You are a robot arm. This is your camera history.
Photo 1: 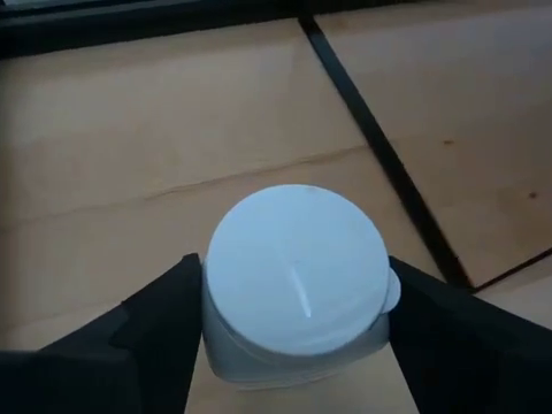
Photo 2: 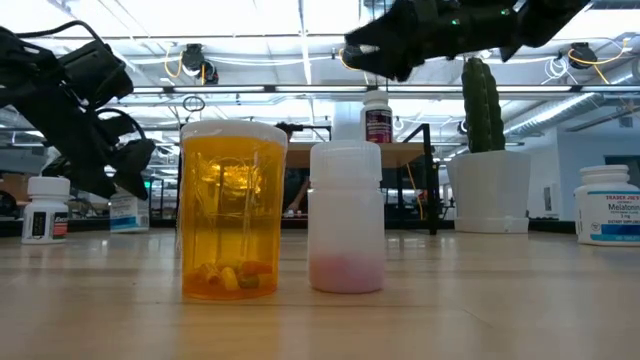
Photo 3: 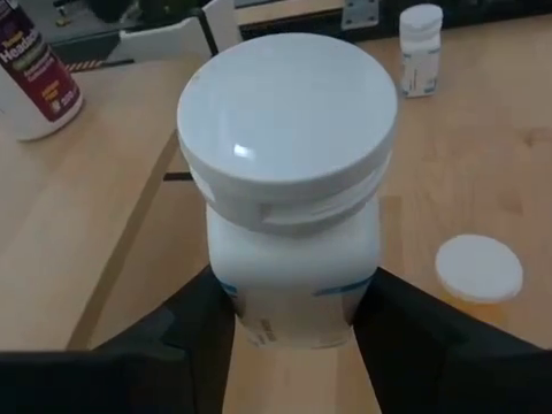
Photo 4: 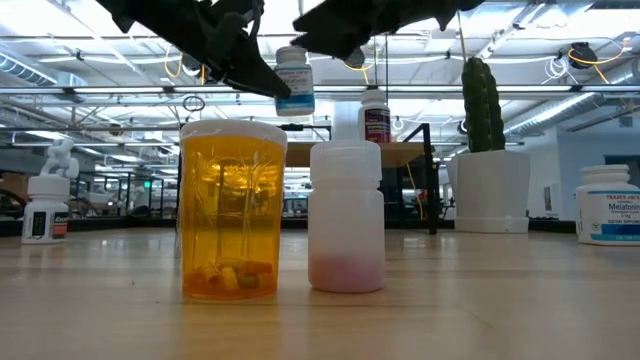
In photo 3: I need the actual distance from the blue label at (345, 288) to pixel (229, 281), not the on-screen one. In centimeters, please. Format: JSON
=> {"result_cm": 2.5}
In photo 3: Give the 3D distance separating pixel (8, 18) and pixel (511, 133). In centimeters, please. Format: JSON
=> {"result_cm": 41.8}
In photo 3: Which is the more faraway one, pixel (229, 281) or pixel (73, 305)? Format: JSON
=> {"result": "pixel (73, 305)"}
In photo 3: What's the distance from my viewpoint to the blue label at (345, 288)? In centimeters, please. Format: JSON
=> {"result_cm": 8.1}
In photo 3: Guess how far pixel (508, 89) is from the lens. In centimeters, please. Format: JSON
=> {"result_cm": 40.3}
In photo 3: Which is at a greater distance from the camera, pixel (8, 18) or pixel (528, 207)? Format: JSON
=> {"result": "pixel (528, 207)"}
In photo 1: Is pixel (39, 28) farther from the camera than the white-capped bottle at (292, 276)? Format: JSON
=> {"result": true}
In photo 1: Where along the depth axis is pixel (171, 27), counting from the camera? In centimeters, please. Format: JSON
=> {"result_cm": 21.4}
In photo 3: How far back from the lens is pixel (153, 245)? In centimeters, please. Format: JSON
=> {"result_cm": 37.8}
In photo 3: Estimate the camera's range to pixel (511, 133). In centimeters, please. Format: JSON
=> {"result_cm": 36.4}
